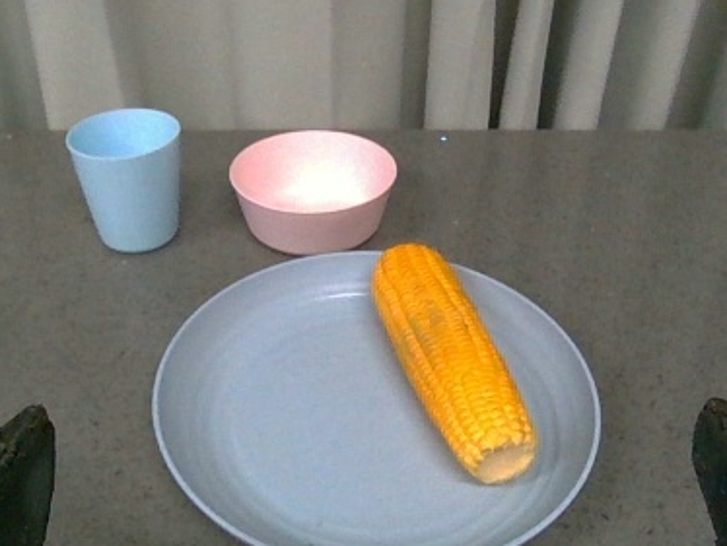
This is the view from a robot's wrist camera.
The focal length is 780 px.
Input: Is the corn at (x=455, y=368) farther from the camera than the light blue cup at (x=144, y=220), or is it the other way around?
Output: The light blue cup.
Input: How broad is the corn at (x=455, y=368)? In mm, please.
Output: 45 mm.
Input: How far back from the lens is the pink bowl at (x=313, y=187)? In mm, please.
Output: 607 mm.
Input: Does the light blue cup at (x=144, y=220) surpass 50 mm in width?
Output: Yes.
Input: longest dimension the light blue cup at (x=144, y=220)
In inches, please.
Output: 4.0 in.
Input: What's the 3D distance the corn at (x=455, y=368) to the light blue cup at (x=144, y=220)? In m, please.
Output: 0.255 m.
